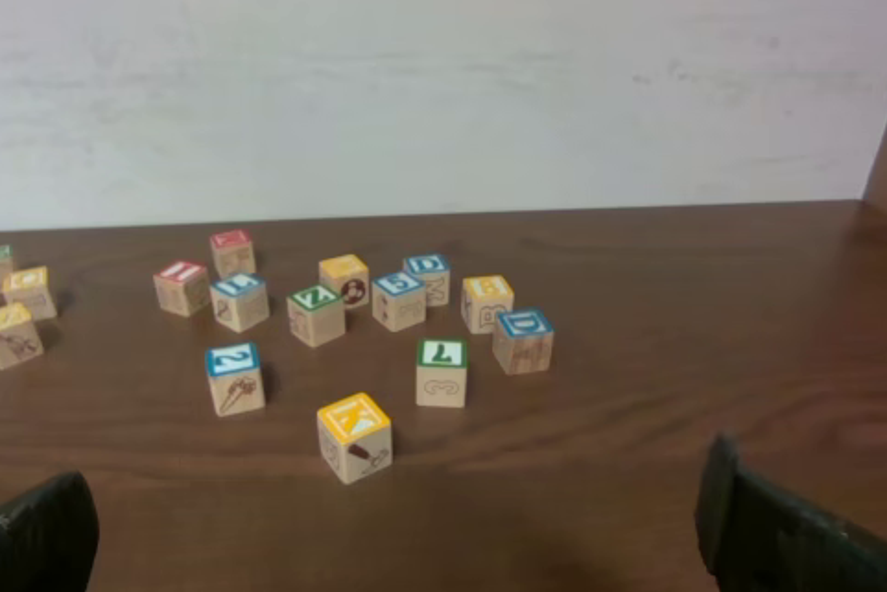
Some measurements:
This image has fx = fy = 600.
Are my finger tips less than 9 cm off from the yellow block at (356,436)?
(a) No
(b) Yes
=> a
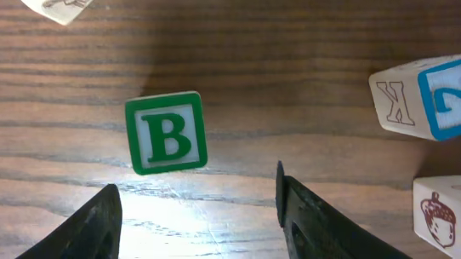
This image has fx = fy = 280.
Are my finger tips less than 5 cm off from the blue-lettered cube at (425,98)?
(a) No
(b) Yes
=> a
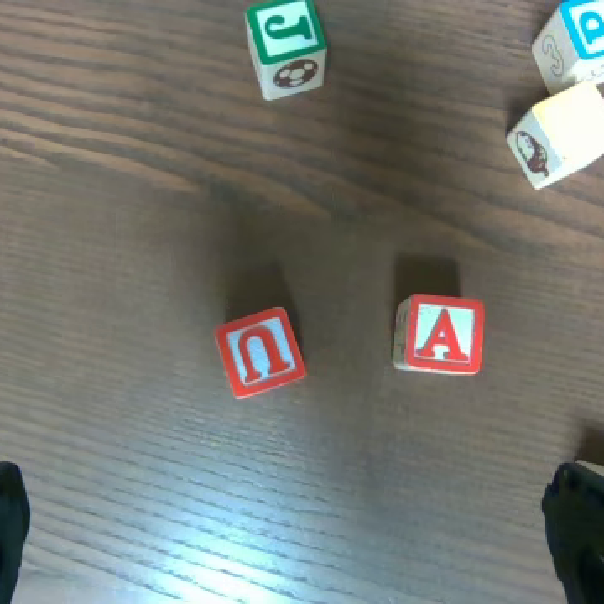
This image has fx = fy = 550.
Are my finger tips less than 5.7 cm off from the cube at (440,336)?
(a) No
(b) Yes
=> a
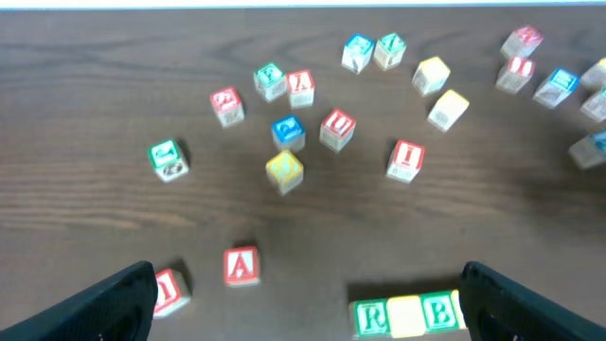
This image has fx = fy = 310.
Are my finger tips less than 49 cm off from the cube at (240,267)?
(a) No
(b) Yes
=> b
